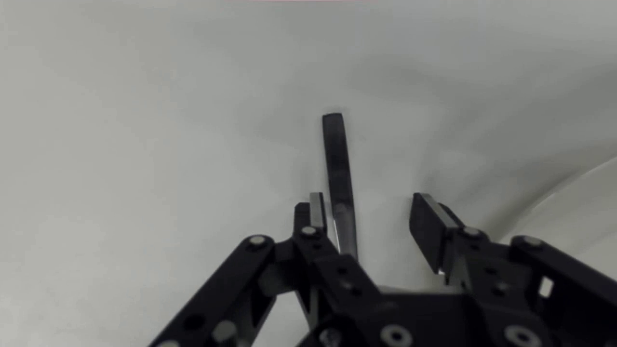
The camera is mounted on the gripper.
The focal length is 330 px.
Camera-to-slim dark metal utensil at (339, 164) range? About 16.7 centimeters
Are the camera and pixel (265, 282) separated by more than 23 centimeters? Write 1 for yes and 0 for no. 0
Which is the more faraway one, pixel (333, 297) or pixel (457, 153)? Pixel (457, 153)
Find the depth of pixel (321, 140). About 16.6 centimeters
